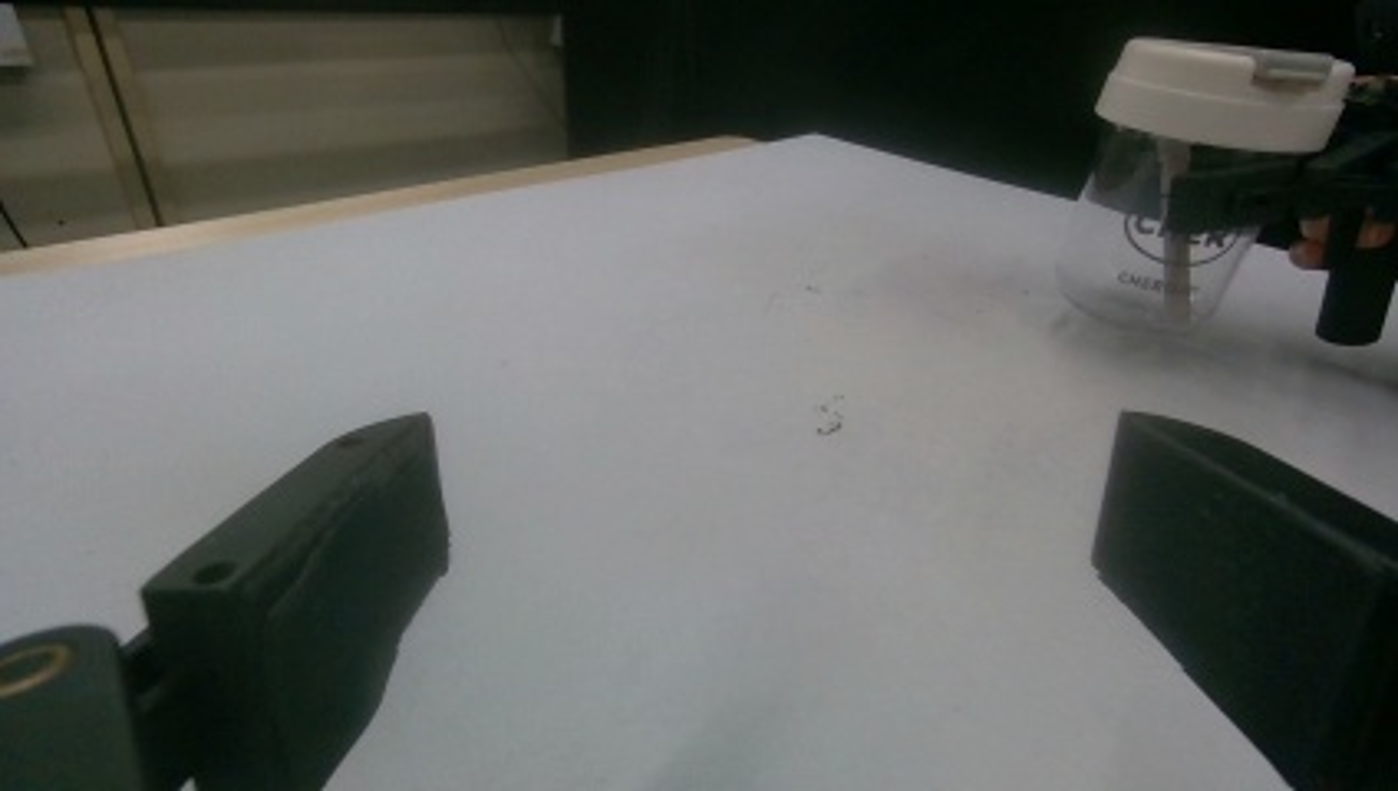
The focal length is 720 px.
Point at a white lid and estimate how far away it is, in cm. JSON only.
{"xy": [1231, 97], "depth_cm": 26.4}
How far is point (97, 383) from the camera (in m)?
0.253
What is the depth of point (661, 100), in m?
1.035
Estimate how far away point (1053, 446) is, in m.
0.270
